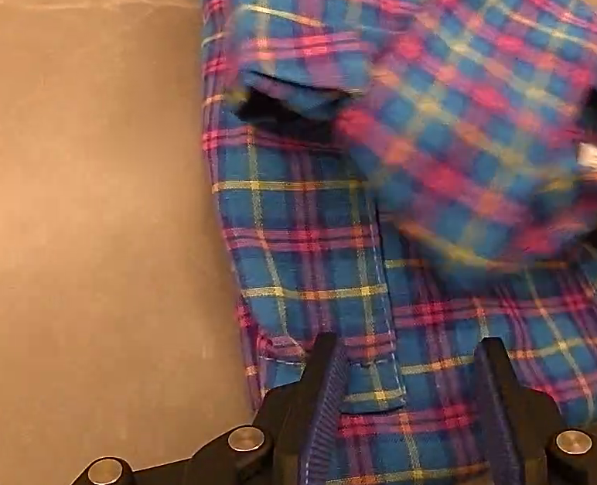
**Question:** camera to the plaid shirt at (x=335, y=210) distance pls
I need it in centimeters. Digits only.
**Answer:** 13.7

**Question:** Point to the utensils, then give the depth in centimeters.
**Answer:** No utensils visible.

